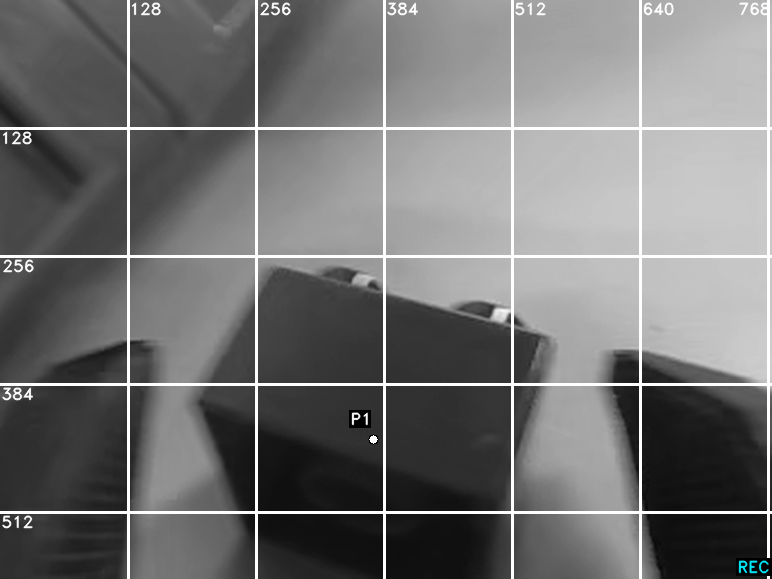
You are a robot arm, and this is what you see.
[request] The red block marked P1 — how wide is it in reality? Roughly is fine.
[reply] about 3 centimetres
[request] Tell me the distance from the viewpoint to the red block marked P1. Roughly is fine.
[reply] about 9 centimetres
